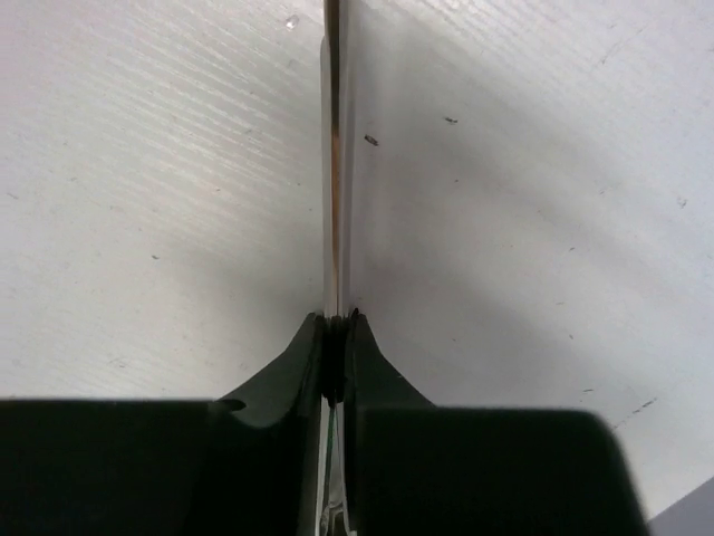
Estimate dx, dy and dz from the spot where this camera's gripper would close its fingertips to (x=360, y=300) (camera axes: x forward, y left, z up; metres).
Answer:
(-0.004, -0.007, 0.008)

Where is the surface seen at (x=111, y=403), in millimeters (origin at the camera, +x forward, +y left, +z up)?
(34, 20, -10)

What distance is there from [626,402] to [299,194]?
0.14 m

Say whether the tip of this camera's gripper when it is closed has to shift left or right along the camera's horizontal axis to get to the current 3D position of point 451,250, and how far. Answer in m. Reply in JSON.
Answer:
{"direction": "right", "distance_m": 0.035}

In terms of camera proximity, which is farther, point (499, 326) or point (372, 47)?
point (499, 326)

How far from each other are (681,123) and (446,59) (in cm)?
6.7

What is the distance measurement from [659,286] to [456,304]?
0.07 m

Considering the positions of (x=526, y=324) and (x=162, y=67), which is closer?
(x=162, y=67)

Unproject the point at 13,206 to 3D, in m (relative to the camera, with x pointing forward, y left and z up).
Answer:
(0.133, 0.105, 0.021)

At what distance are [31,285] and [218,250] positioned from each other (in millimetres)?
67

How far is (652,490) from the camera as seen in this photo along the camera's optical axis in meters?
0.19

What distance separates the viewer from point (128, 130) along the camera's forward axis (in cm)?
12.1

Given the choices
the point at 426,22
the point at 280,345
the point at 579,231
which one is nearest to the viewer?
the point at 426,22

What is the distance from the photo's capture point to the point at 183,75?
0.12m

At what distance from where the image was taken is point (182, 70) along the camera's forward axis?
114 millimetres

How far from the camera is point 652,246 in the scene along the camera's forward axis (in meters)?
0.13

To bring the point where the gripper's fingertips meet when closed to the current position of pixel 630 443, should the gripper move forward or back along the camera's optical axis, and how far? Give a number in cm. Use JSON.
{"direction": "forward", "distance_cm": 2.5}

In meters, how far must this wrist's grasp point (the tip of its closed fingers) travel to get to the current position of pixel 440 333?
0.04

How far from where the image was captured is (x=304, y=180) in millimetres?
127

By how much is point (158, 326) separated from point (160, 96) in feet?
0.25

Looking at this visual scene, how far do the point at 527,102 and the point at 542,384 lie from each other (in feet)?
0.33

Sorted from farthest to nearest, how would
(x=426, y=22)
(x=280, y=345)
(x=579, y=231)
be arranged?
(x=280, y=345) > (x=579, y=231) > (x=426, y=22)

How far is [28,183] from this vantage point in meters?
0.13

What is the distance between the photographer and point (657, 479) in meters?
0.18

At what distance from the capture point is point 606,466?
31mm

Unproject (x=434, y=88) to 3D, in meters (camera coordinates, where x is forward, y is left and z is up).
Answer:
(0.116, -0.021, 0.049)
